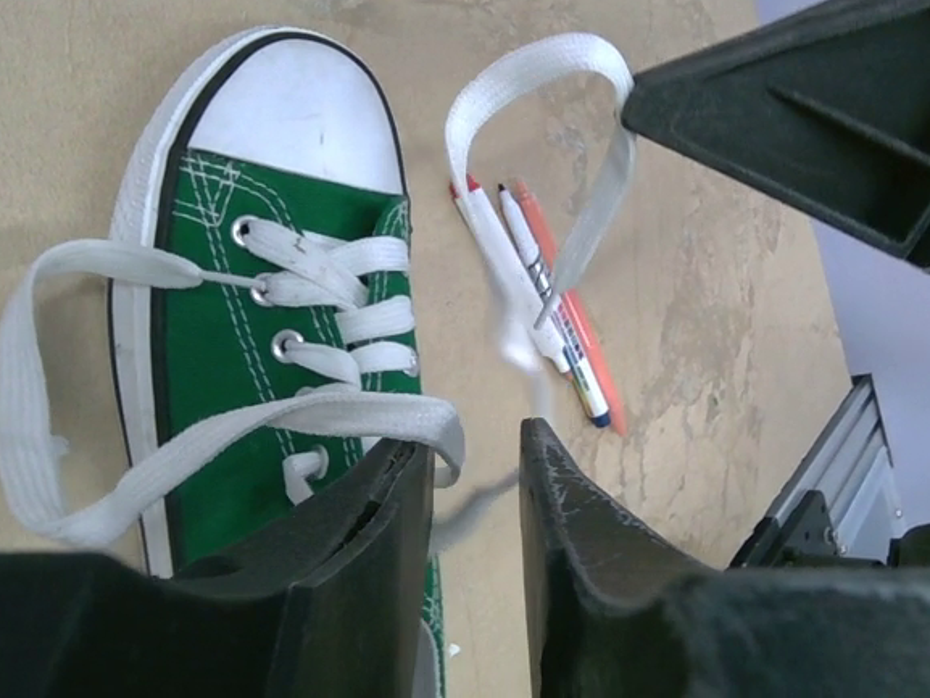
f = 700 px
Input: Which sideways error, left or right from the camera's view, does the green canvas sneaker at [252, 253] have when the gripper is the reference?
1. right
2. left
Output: 2
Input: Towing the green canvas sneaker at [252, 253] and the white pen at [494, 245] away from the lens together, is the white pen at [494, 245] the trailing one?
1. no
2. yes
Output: 1
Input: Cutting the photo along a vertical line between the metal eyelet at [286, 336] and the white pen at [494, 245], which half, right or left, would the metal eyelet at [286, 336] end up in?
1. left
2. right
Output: 1
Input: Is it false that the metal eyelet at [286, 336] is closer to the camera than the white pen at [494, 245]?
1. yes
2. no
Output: 2
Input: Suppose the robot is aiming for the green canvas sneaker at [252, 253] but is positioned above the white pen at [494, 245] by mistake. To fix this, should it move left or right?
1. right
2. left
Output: 2
